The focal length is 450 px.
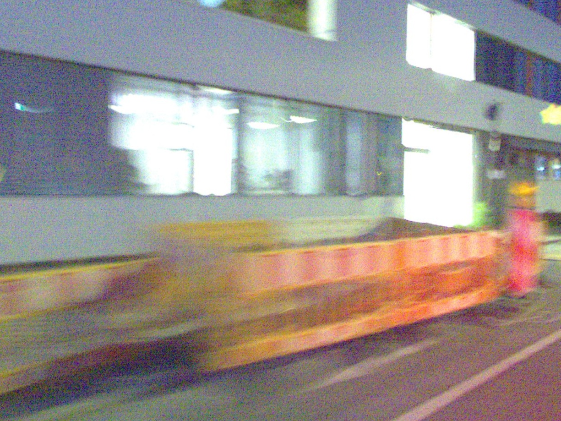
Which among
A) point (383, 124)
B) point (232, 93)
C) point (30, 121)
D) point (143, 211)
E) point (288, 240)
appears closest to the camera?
point (288, 240)

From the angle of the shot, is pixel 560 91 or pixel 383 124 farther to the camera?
pixel 560 91

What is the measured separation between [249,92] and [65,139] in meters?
4.17

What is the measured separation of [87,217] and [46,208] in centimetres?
70

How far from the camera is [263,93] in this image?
10623 mm

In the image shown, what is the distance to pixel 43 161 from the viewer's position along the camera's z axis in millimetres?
7682

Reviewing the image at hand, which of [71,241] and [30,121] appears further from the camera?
[71,241]

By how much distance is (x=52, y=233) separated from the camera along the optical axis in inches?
306

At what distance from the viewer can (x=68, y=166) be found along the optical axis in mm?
7943

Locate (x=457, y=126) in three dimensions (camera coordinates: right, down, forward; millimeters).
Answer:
(5943, -2743, 15540)

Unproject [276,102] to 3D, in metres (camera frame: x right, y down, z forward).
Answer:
(-0.12, -2.65, 11.46)

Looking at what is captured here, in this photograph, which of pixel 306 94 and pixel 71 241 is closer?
pixel 71 241

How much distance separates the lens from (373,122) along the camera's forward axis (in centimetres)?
1316

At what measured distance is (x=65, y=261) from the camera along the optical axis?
789cm

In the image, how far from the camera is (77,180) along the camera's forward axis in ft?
26.5

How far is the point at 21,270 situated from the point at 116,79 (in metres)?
3.72

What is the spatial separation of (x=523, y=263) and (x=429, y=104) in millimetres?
9355

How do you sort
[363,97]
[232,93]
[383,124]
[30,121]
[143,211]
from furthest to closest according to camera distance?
[383,124] > [363,97] > [232,93] > [143,211] > [30,121]

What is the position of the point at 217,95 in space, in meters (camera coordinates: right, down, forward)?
(-1.53, -2.66, 10.81)

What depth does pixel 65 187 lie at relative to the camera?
26.1 ft

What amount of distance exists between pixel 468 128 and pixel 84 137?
12939 millimetres

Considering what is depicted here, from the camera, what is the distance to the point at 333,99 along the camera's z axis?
11882 millimetres

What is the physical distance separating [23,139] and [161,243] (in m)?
4.41
